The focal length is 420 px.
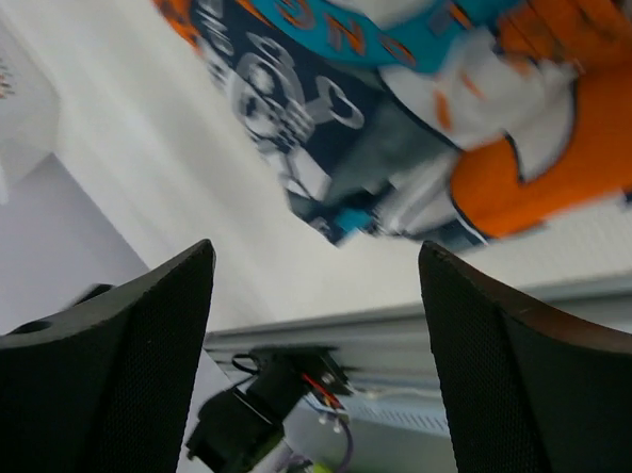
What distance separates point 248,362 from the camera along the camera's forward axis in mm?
602

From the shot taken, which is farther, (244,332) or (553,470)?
(244,332)

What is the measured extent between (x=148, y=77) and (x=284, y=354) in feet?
1.108

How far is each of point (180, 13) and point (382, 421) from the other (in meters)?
0.435

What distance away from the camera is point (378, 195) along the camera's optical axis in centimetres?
26.9

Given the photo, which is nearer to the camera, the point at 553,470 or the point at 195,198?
the point at 553,470

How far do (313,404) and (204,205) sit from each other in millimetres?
312

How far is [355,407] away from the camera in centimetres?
48.6

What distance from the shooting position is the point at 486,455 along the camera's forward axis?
0.098 m

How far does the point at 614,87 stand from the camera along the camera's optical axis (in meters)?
0.163

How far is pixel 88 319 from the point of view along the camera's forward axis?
7.9 centimetres

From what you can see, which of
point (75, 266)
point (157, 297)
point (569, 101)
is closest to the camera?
point (157, 297)

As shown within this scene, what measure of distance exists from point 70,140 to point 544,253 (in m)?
0.580

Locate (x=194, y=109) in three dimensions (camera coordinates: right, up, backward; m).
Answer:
(-0.105, 0.110, -0.357)

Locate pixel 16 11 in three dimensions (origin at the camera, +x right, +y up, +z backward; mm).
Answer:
(-339, 255, -468)

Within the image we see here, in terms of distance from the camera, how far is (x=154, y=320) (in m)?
0.099

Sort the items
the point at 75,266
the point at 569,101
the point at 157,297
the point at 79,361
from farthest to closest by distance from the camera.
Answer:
1. the point at 75,266
2. the point at 569,101
3. the point at 157,297
4. the point at 79,361

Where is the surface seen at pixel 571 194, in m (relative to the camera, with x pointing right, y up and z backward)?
(0.120, 0.020, -0.195)

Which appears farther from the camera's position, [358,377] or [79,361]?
[358,377]

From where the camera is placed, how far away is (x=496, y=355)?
92 millimetres

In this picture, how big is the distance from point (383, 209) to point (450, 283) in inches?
6.11

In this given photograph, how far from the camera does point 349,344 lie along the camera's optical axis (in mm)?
404

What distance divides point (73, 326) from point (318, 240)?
0.917 ft
